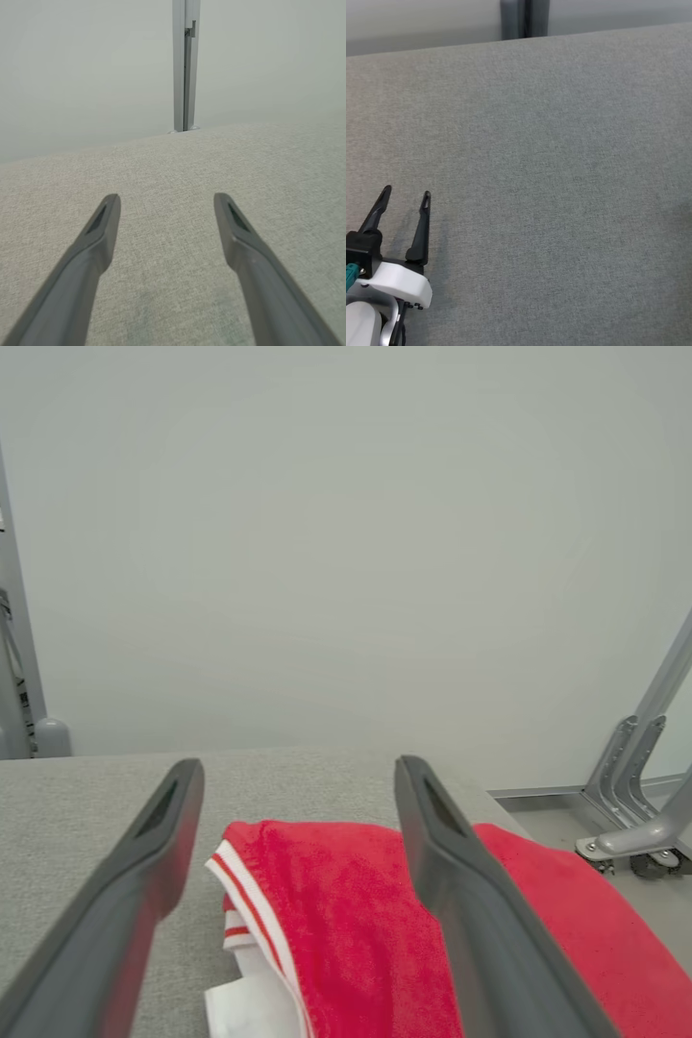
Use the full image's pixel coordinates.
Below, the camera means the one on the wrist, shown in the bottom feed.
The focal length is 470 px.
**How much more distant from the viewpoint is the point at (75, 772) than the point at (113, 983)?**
around 23.6 cm

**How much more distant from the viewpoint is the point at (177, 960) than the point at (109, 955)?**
around 13.2 cm

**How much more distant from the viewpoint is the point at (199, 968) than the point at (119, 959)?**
around 13.0 cm

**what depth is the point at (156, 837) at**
around 7.9 cm

